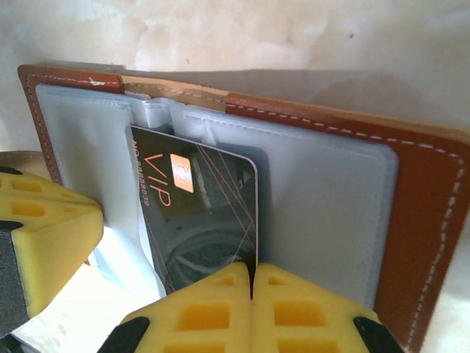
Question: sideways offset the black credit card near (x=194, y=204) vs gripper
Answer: Left by 1.8 cm

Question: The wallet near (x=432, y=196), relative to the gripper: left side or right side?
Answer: Right

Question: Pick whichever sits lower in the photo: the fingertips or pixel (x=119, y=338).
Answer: Pixel (x=119, y=338)

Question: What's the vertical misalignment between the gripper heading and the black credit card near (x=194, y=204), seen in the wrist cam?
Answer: Up by 1.5 cm

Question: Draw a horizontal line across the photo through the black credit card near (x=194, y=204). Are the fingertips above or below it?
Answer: Below

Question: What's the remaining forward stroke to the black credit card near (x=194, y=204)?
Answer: 1.7 cm

